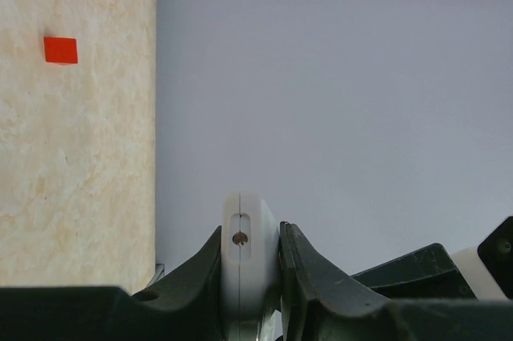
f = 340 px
**Question:** Tell me how wide the red block at (61, 51) is.
**Answer:** 35 millimetres

**Question:** distance from camera to the red block at (61, 51)?
**Answer:** 356 millimetres

